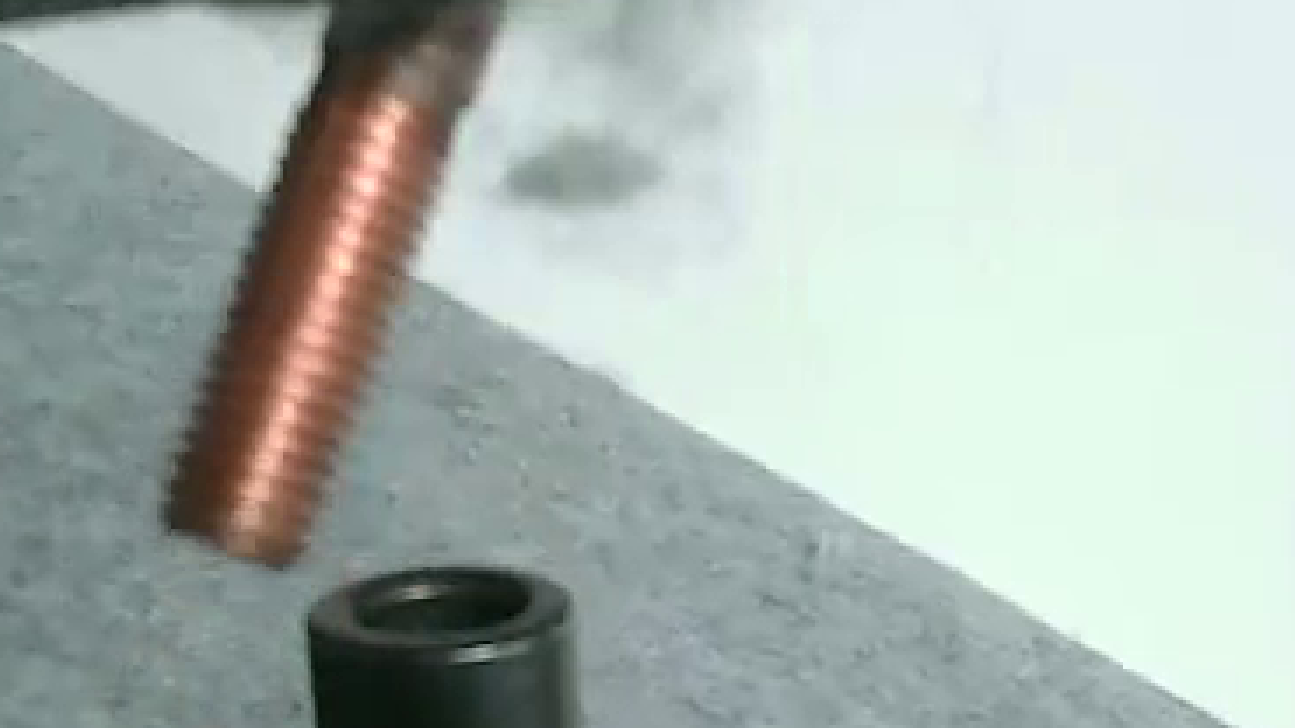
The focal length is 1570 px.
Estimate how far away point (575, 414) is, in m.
0.454
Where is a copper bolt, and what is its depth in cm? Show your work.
Location: (355, 187)
Endpoints: (225, 547), (423, 4)
Size in pixels = √((423 − 225)² + (547 − 4)²) = 578 px
True size ≈ 3.2 cm
Distance from the camera = focal length × true size / size in pixels = 1570 × 3.2 / 578 = 8.7 cm
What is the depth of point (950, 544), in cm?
45.5
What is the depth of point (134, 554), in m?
0.328
